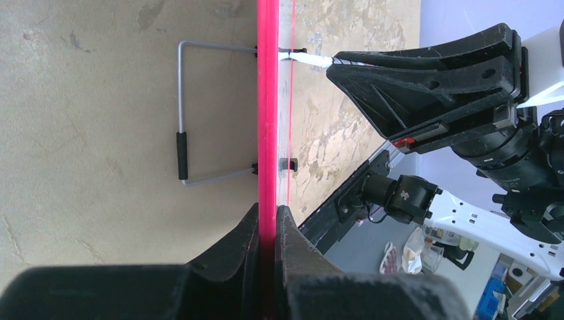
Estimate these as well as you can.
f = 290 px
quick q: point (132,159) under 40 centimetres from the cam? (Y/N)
Y.

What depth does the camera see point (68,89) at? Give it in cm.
22.6 centimetres.

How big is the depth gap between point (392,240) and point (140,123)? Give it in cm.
58.5 centimetres.

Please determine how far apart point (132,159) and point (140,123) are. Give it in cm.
3.5 centimetres.

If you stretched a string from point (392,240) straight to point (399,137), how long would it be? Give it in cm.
69.9 centimetres.

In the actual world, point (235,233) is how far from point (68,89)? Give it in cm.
21.8 centimetres.

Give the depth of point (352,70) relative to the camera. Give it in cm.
22.4 centimetres.

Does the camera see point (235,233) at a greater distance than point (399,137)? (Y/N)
N.

